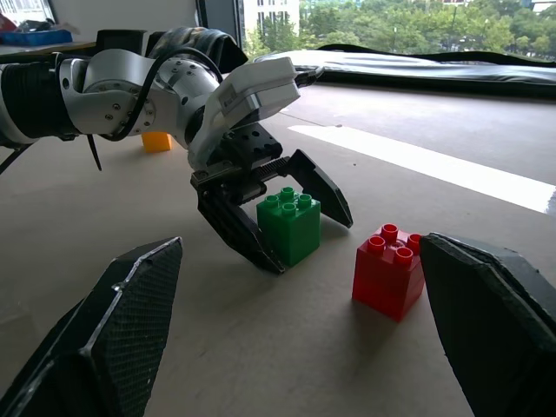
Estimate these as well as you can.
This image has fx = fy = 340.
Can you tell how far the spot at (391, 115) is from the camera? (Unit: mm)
478
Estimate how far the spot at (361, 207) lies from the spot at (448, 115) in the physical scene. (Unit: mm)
275
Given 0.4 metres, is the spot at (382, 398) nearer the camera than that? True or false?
true
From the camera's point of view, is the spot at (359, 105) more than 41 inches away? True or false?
false
